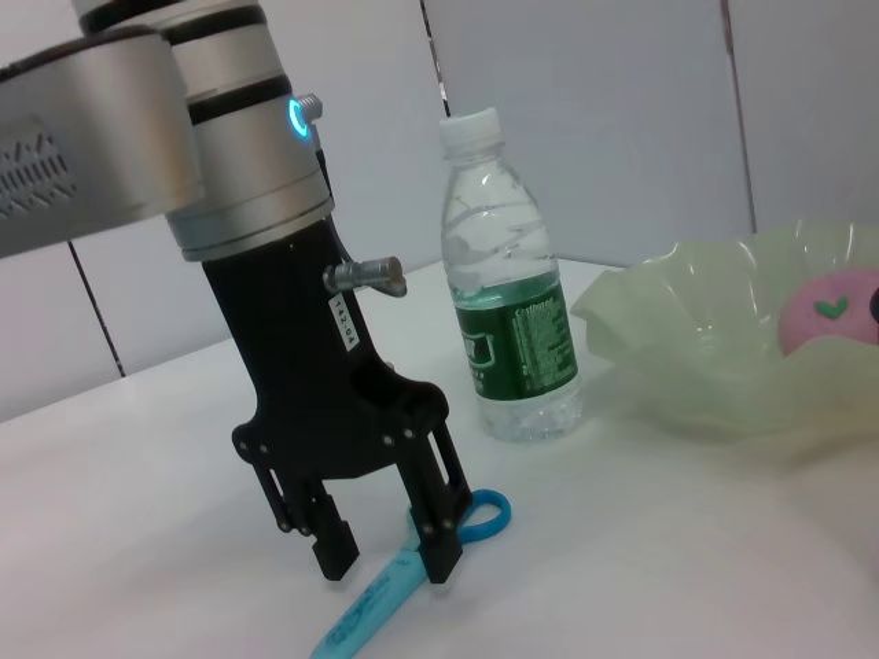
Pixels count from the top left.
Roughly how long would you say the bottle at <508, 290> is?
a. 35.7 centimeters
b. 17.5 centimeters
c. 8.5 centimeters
b

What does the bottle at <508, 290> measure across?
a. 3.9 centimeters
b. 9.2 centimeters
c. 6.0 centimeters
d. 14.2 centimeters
c

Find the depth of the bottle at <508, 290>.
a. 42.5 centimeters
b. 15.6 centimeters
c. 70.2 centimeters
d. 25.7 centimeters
a

